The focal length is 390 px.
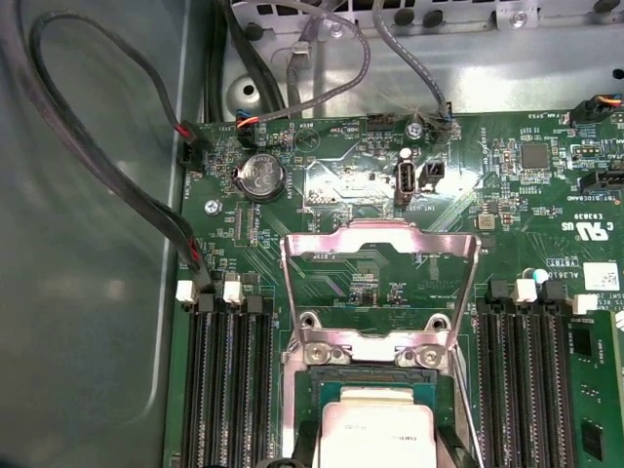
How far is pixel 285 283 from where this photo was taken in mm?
174

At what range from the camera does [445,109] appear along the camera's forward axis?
6.68 inches

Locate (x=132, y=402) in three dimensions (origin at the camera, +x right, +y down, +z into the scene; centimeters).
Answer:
(-7.1, 6.4, 15.0)

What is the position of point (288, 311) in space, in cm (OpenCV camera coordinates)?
(-1.1, 3.2, 17.1)

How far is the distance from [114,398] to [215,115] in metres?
0.145

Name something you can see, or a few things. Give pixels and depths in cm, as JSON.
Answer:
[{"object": "coin battery", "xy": [258, 177], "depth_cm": 17.9}, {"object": "cpu cover", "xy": [380, 233], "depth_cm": 11.4}]

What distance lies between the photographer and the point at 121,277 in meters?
0.144

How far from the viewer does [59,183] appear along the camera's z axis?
4.47 inches

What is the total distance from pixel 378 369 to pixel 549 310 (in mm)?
71

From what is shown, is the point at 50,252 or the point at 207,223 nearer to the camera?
the point at 50,252

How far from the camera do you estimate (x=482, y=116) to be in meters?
0.177

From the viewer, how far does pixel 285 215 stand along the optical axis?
0.179 meters

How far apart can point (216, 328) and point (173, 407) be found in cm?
3.9

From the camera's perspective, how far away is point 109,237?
0.448ft

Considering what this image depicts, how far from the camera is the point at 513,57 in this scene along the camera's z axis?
0.640 ft

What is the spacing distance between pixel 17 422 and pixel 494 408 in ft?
0.527

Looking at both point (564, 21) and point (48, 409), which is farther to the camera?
point (564, 21)

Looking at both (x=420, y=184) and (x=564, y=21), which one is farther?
(x=564, y=21)
